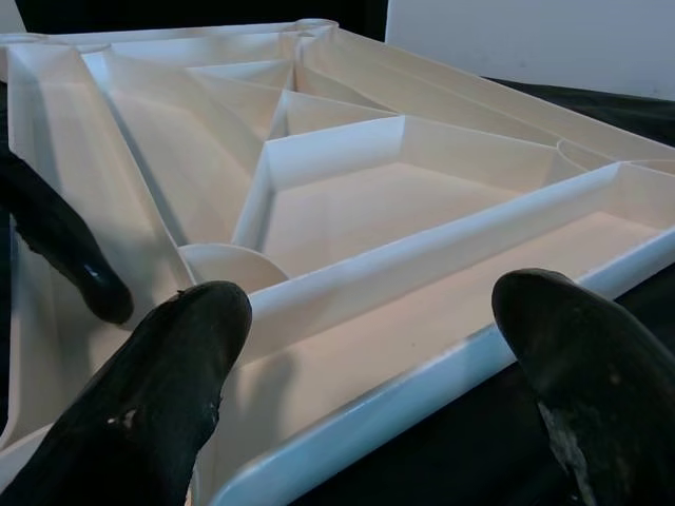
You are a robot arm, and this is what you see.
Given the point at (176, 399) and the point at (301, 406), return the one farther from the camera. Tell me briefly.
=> The point at (301, 406).
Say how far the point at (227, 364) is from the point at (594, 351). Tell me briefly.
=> About 7.0 cm.
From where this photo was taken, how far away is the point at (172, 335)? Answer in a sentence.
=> It's roughly 7.1 cm from the lens.
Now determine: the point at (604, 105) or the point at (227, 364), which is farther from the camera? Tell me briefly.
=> the point at (604, 105)
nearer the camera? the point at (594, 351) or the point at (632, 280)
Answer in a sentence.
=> Pretty sure it's the point at (594, 351).
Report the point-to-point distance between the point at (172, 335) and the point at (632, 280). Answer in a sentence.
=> I'd say 18.3 cm.
